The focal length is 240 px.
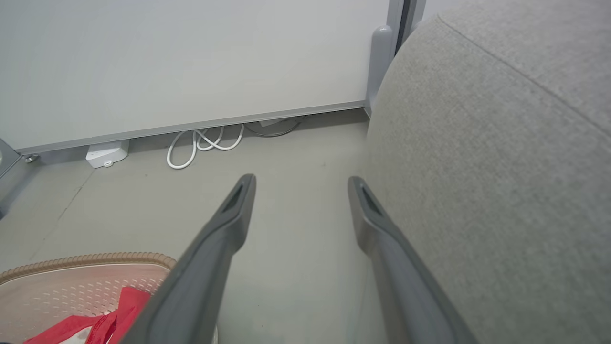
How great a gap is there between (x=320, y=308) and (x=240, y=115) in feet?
1.43

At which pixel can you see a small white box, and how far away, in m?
(105, 154), 0.590 m

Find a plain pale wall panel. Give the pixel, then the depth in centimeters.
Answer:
(191, 58), 45.1 centimeters

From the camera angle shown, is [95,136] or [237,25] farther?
[95,136]

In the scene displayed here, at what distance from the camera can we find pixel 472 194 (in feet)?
0.41

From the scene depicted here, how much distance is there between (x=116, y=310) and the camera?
11.93 inches

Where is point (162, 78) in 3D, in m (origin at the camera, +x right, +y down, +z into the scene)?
(-0.292, -0.189, 0.474)

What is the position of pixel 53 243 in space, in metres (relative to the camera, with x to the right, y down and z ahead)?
(-0.515, 0.152, 0.453)

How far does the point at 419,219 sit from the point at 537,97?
104 millimetres

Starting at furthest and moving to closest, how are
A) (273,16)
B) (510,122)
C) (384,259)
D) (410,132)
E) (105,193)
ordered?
(105,193) > (273,16) > (410,132) > (510,122) > (384,259)

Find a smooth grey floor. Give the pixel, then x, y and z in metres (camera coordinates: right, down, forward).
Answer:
[296,157], at (-0.019, -0.031, 0.567)

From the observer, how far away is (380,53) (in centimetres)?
48.0

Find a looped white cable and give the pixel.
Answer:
[200, 145]

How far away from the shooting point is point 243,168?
0.56m

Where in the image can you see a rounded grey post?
(380,67)

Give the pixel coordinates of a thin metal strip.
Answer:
(191, 127)

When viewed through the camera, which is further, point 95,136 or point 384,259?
point 95,136

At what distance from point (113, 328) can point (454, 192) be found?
0.40m

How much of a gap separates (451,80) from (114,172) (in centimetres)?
72.7

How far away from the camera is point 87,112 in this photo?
0.51 metres

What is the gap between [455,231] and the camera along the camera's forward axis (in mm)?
135

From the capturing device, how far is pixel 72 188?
55.6cm

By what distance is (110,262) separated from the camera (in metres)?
0.26
